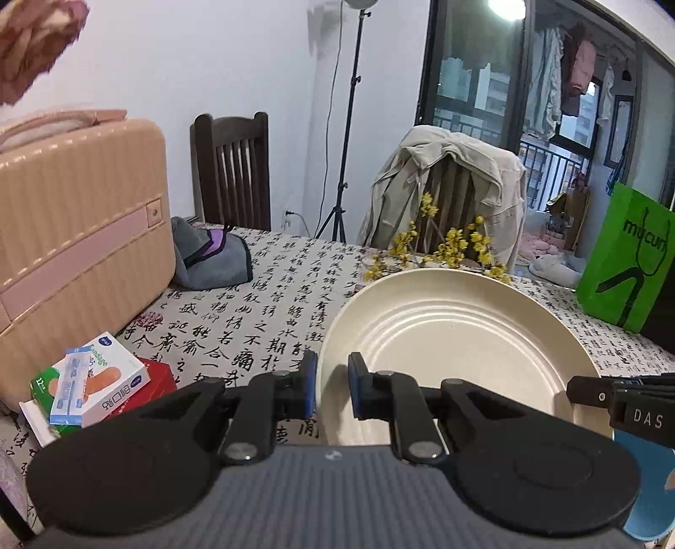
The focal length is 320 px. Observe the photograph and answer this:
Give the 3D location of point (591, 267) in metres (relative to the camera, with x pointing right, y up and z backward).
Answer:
(0.561, 0.032, -0.520)

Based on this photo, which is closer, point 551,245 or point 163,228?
point 163,228

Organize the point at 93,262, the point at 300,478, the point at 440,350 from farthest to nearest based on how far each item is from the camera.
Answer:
the point at 93,262
the point at 440,350
the point at 300,478

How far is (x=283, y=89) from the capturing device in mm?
1149

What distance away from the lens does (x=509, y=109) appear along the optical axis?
1567 mm

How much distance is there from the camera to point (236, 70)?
74.7 cm

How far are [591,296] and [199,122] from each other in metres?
0.949

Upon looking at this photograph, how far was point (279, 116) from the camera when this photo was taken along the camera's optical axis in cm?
119.6

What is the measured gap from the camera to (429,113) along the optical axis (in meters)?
1.676

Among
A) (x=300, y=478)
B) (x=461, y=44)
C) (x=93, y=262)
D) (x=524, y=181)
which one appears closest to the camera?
(x=300, y=478)

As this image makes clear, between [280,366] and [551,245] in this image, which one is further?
[551,245]

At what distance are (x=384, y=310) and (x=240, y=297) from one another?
281 mm

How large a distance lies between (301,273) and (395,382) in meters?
0.421

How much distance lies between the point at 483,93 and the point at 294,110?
1.238m

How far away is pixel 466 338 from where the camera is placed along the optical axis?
0.207 meters

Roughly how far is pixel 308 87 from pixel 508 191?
45.03 inches

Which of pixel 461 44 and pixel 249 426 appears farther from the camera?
pixel 461 44

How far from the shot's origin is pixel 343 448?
0.061m

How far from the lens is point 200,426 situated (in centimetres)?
6.9

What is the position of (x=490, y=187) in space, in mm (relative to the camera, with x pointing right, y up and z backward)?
(594, 360, -1065)

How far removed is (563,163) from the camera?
3109mm

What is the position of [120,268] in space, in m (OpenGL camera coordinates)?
(-0.242, 0.015, -0.298)

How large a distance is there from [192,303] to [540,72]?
114.52 inches
